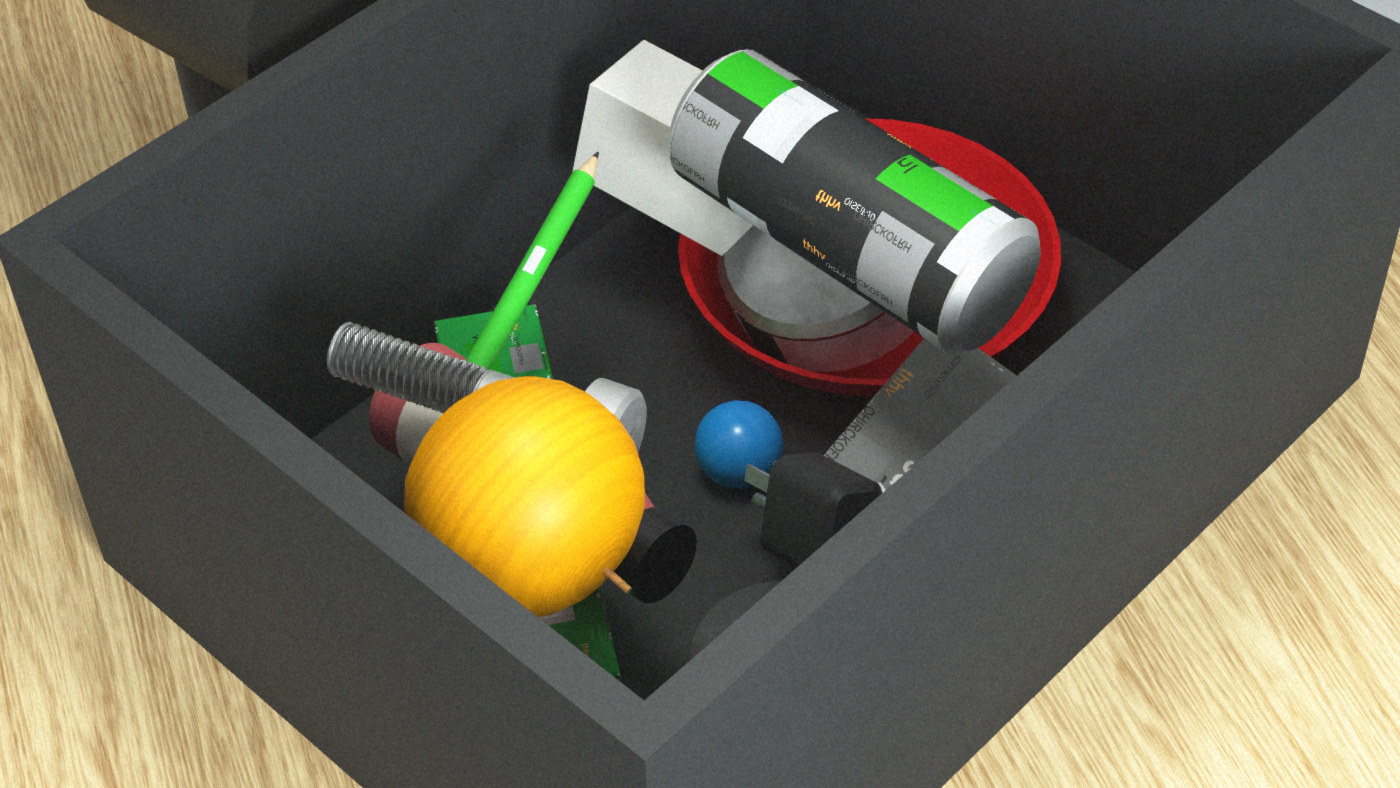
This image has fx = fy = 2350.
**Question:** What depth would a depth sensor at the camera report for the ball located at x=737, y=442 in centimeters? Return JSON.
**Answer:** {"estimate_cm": 88.6}

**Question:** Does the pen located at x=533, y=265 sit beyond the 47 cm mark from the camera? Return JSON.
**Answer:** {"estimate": true}

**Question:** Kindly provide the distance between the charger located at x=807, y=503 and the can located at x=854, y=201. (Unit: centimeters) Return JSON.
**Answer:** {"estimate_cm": 10.9}

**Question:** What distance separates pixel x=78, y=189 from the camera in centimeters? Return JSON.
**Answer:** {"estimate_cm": 78.8}

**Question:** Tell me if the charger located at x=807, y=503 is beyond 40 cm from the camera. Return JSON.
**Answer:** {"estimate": true}

